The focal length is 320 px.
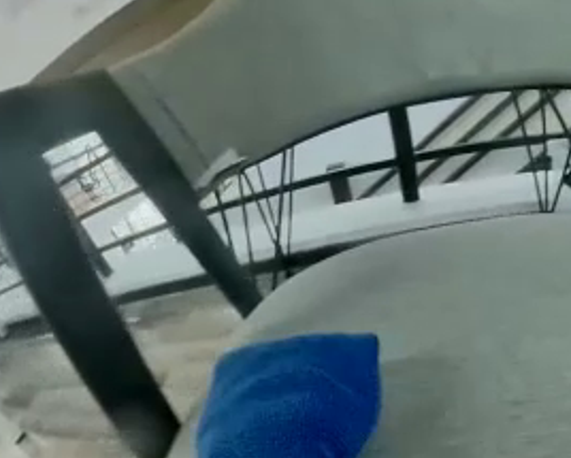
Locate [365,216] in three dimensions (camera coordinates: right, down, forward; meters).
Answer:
(0.279, -0.050, 1.148)

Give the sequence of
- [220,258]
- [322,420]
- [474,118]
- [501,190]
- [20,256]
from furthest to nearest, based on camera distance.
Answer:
1. [474,118]
2. [501,190]
3. [220,258]
4. [20,256]
5. [322,420]

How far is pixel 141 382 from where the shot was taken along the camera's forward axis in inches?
5.94

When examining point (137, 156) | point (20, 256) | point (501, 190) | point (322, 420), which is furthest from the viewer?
point (501, 190)

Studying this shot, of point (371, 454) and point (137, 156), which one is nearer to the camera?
point (371, 454)

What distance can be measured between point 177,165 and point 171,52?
88mm

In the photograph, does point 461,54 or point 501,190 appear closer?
point 461,54

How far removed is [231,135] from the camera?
0.269 m

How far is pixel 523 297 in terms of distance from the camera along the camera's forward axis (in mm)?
160

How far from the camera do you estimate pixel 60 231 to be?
135mm

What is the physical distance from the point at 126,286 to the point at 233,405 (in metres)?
1.468

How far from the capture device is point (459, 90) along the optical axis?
31.6 centimetres

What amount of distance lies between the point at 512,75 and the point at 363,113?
155 mm

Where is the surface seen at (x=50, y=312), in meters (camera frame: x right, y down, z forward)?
(-0.106, 0.032, 0.121)

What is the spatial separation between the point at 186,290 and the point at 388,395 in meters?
1.231

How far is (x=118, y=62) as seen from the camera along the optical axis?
20.9 cm

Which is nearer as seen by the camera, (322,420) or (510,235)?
(322,420)

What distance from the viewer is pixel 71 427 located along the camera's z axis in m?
0.742

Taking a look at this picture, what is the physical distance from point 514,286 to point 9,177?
26.6cm

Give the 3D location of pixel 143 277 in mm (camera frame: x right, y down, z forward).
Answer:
(-639, 199, 1369)

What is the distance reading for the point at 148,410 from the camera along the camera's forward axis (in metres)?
0.148

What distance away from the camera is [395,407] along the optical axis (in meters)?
0.120

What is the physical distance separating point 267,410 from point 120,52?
1.691ft
